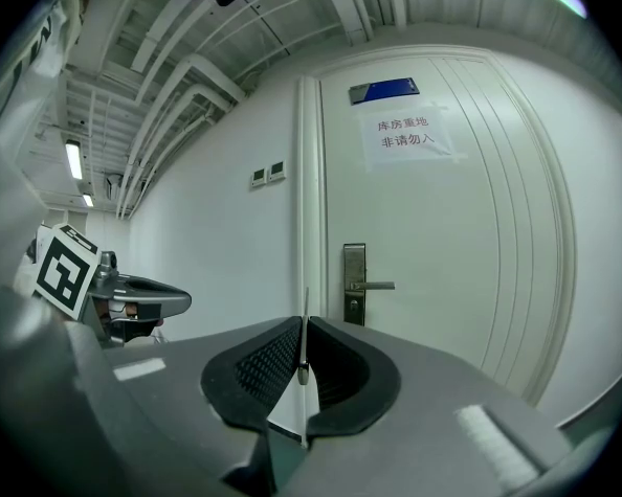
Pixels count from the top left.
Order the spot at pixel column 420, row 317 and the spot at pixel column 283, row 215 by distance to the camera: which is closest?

the spot at pixel column 420, row 317

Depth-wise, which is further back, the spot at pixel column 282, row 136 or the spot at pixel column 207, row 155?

the spot at pixel column 207, row 155

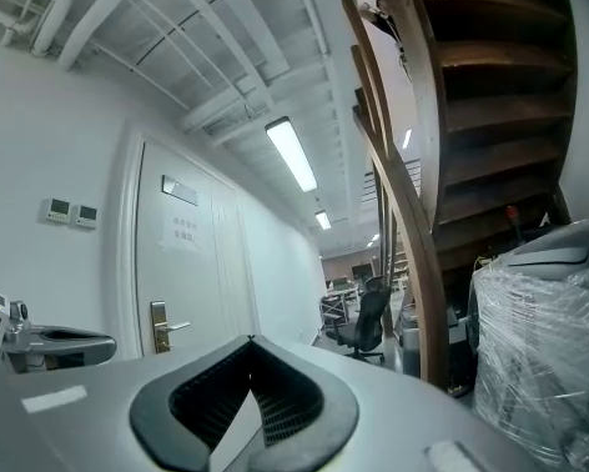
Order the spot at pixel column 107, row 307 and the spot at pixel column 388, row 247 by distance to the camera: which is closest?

the spot at pixel column 107, row 307

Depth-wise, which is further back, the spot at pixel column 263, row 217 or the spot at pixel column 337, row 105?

the spot at pixel column 263, row 217

